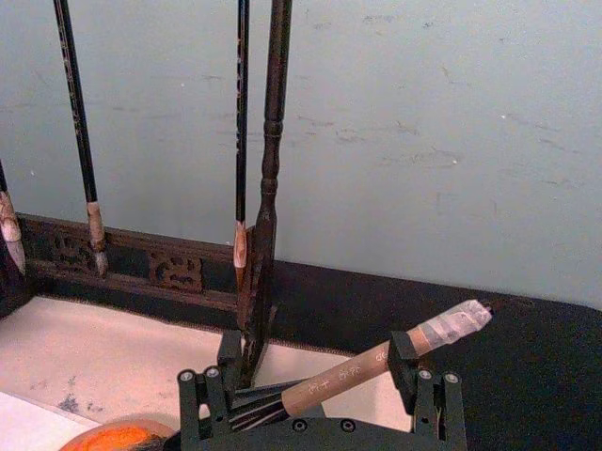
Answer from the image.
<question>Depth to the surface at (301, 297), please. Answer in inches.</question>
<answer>It's 16.3 inches away.</answer>
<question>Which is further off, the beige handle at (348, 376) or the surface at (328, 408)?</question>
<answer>The surface at (328, 408) sits farther back.</answer>
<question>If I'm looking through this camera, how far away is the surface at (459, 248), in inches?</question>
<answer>About 17.4 inches.</answer>
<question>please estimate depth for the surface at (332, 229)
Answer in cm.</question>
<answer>The surface at (332, 229) sits about 46.1 centimetres away.</answer>
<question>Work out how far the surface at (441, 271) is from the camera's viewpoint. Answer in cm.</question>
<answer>Roughly 45.8 centimetres.</answer>
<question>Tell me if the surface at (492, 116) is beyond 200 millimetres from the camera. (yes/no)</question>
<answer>yes</answer>
